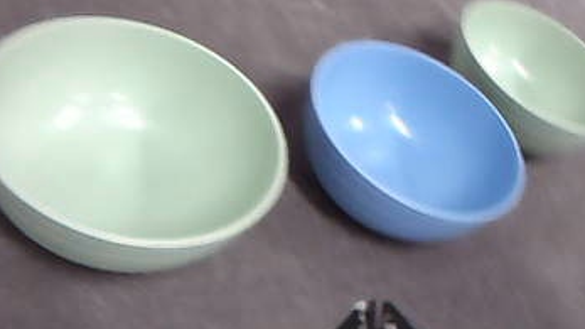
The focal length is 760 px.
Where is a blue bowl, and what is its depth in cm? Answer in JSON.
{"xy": [418, 139], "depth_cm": 50.1}
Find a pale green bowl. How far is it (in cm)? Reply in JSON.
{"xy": [125, 139], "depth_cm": 40.1}
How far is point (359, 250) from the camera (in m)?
0.434
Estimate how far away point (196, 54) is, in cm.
40.3
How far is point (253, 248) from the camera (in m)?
0.402
